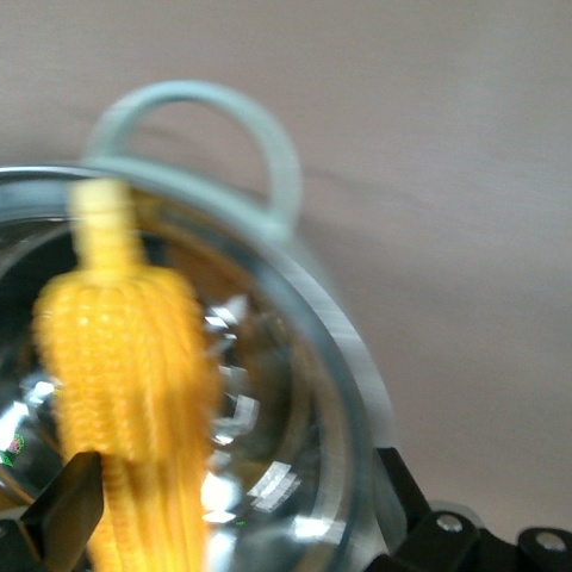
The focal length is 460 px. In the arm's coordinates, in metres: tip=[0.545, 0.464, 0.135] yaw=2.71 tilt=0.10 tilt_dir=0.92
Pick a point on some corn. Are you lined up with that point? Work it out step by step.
Corn: pixel (131, 358)
Where the gripper would land: (250, 376)
Gap right in the image ≈ -0.033 m
Gap up in the image ≈ 0.040 m
Image right, in the arm's axes = (cos(yaw), sin(yaw)) = (cos(2.71), sin(2.71)) = (-0.908, 0.418)
Image up, in the arm's axes = (-sin(yaw), cos(yaw)) = (-0.418, -0.908)
Move = gap right · image right + gap up · image up = -0.033 · (-0.908, 0.418) + 0.040 · (-0.418, -0.908) = (0.013, -0.050) m
Goal = tip + move = (0.545, 0.464) + (0.013, -0.050) = (0.558, 0.414) m
Distance to move = √(0.013² + (-0.050)²) = 0.052 m
Lined up (within 0.02 m)? 0.052 ≥ 0.02, so no
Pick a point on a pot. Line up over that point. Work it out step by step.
Pot: pixel (343, 358)
Where the gripper would land: (250, 376)
Gap right in the image ≈ 0.038 m
Gap up in the image ≈ 0.032 m
Image right, in the arm's axes = (cos(yaw), sin(yaw)) = (cos(2.71), sin(2.71)) = (-0.908, 0.418)
Image up, in the arm's axes = (-sin(yaw), cos(yaw)) = (-0.418, -0.908)
Move = gap right · image right + gap up · image up = 0.038 · (-0.908, 0.418) + 0.032 · (-0.418, -0.908) = (-0.048, -0.013) m
Goal = tip + move = (0.545, 0.464) + (-0.048, -0.013) = (0.497, 0.451) m
Distance to move = √((-0.048)² + (-0.013)²) = 0.050 m
Lined up before the move (within 0.02 m)? 0.050 ≥ 0.02, so no
